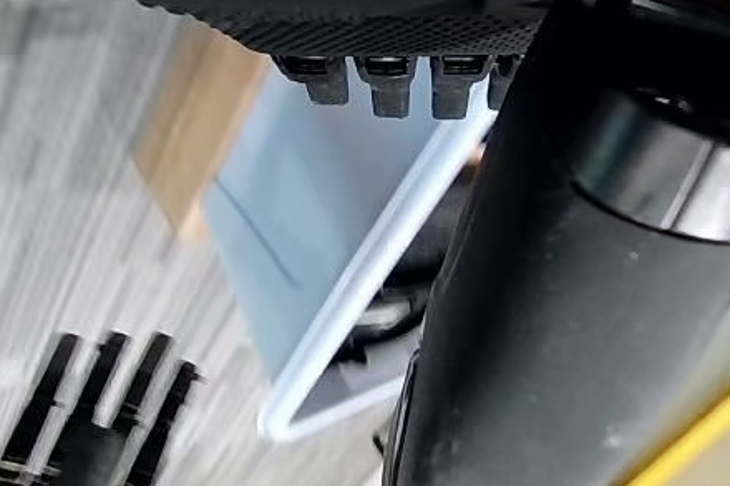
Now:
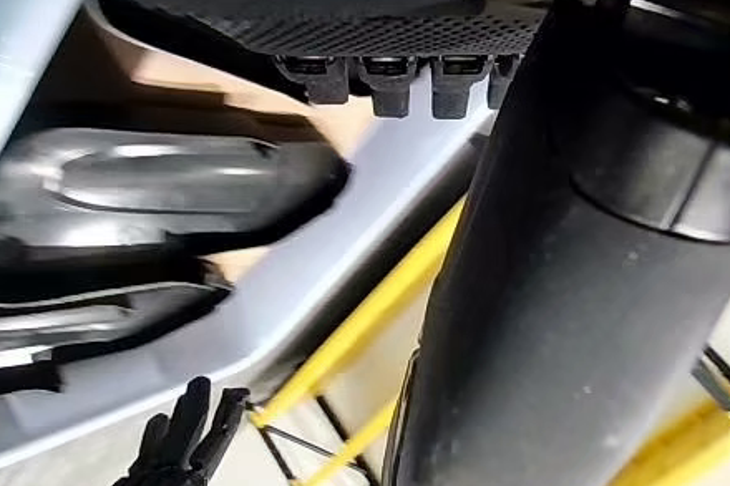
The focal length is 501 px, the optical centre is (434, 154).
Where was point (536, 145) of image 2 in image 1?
on the gripper
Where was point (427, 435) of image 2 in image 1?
on the gripper
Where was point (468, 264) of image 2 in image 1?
on the gripper
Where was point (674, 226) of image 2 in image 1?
on the gripper
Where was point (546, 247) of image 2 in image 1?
on the gripper
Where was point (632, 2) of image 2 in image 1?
on the gripper
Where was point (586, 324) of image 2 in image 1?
on the gripper
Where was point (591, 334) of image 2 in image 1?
on the gripper
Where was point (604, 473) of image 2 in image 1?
on the gripper
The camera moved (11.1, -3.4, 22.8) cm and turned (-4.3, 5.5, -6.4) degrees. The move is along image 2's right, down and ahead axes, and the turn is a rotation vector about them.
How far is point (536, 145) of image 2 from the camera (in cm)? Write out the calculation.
In image 1: it moves with the camera, so can't triangulate
Estimated depth ≈ 6.0 cm
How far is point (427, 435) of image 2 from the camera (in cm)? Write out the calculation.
In image 1: it moves with the camera, so can't triangulate
Estimated depth ≈ 8.3 cm
